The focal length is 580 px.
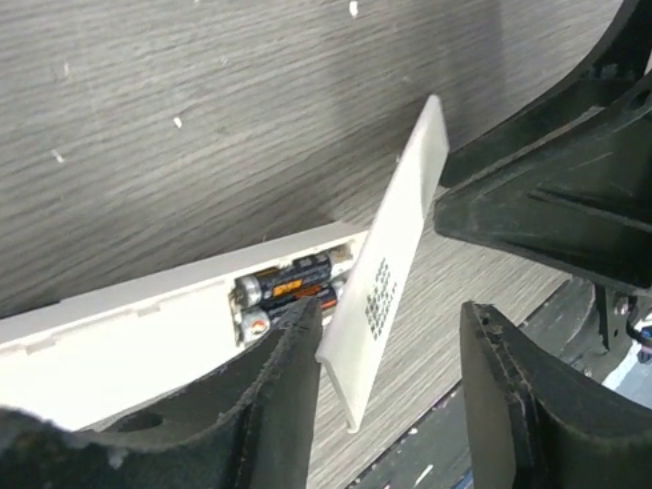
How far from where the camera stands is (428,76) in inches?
9.60

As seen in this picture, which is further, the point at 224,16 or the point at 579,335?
the point at 579,335

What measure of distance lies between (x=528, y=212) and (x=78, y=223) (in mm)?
142

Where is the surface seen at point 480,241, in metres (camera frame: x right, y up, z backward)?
(0.057, 0.001, -0.205)

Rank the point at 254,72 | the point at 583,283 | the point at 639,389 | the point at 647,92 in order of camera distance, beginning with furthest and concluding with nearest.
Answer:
1. the point at 639,389
2. the point at 583,283
3. the point at 254,72
4. the point at 647,92

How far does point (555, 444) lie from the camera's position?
0.056 metres

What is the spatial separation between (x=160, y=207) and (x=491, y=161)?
5.52 inches

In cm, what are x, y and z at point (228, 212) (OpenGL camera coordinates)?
(-3.2, 1.1, -19.9)

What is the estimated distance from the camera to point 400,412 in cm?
27.4

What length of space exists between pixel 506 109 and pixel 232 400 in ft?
0.791

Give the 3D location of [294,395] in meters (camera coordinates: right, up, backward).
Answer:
(-0.005, -0.025, -0.097)

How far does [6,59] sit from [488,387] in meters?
0.140

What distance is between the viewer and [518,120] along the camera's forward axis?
241 mm

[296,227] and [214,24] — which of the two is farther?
[296,227]

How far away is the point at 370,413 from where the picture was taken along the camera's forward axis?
26.1 centimetres

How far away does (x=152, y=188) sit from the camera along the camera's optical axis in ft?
0.596

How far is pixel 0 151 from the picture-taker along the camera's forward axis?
0.515ft

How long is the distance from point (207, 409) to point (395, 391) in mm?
201

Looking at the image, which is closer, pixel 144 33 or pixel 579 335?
pixel 144 33

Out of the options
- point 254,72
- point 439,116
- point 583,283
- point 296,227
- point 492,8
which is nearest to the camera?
point 254,72

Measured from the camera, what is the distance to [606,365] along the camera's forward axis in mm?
407

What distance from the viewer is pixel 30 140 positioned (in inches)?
6.32

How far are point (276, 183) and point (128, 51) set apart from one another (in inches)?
2.47
